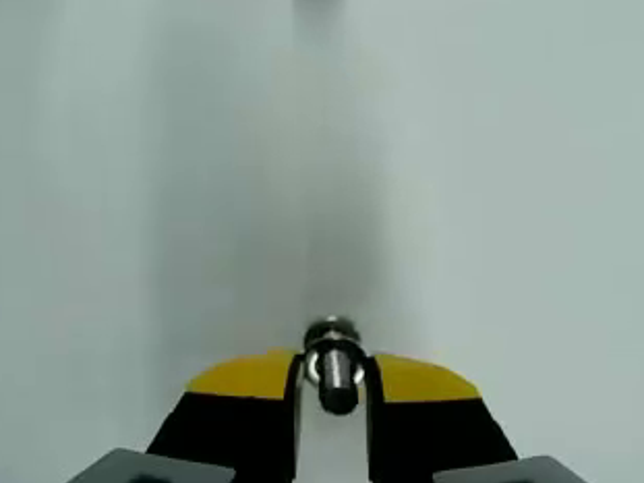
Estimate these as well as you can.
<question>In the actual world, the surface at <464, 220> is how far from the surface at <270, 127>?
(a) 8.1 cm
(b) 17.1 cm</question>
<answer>(a)</answer>
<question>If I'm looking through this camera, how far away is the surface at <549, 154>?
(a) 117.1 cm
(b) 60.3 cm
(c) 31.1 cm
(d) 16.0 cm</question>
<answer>(d)</answer>
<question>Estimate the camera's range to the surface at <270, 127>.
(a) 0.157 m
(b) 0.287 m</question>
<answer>(a)</answer>
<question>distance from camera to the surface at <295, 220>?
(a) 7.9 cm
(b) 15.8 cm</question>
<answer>(b)</answer>
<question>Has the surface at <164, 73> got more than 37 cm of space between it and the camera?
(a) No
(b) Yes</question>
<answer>(a)</answer>
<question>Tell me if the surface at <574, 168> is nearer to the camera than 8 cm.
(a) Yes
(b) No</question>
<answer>(b)</answer>
